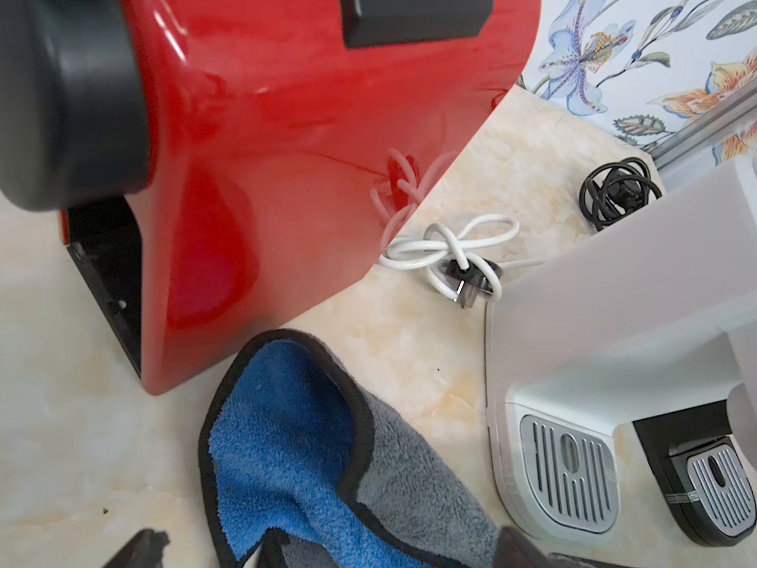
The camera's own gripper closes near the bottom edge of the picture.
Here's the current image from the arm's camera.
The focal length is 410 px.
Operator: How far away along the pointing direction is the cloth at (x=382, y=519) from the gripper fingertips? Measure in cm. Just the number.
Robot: 5
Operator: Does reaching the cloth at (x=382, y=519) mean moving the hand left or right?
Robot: right
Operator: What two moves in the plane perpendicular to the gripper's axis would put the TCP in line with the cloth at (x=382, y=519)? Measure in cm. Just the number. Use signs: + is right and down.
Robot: [2, 6]
